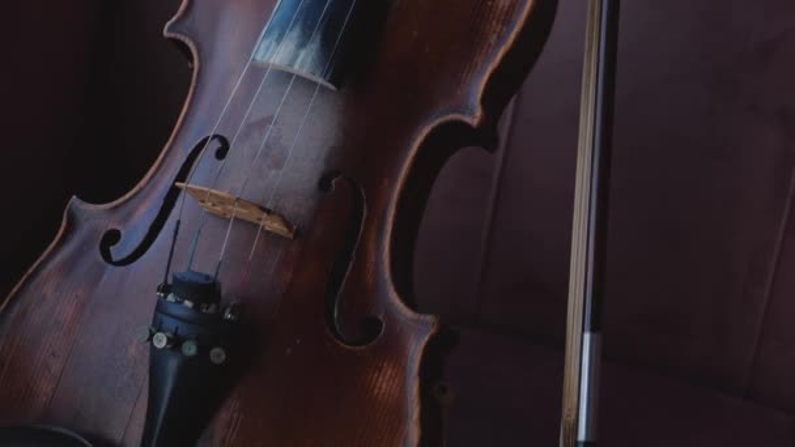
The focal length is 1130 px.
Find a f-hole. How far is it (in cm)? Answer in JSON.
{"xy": [344, 268], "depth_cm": 39.0}
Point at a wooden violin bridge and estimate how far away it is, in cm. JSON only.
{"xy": [239, 209], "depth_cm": 38.9}
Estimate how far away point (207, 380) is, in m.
0.360
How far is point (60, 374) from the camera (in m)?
0.385
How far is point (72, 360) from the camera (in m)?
0.387
